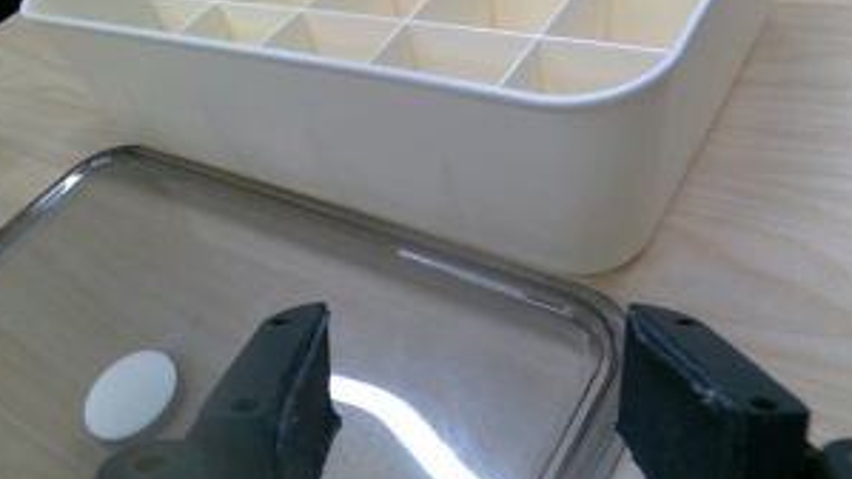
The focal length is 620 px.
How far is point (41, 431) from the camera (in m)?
0.222
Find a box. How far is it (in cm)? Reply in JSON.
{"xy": [391, 155], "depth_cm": 20.2}
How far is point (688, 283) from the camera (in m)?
0.201
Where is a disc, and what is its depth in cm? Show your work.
Position in the image: (132, 394)
Edges: (82, 420), (179, 372)
Span in pixels = √((179 − 82)² + (420 − 372)²) = 108 px
Physical span ≈ 3.7 cm
Depth = focal length × physical span ÷ span in pixels = 620 × 3.7 ÷ 108 = 21.2 cm
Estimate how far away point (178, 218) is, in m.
0.279
